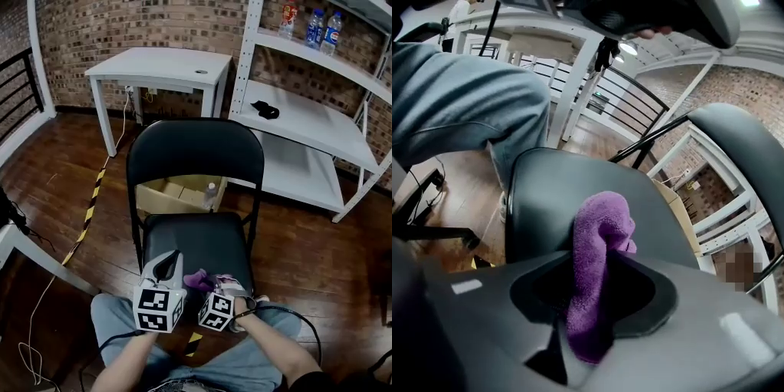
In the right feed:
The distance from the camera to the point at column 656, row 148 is 75.2 inches.
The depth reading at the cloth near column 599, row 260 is 2.9 inches.
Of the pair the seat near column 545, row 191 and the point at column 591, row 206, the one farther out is the seat near column 545, row 191.
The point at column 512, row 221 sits 4.3 inches from the camera.
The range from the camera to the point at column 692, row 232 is 19.7 inches.
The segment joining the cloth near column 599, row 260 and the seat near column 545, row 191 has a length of 4.2 inches.
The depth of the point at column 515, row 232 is 4.1 inches.
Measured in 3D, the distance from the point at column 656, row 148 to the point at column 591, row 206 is 95.3 inches.
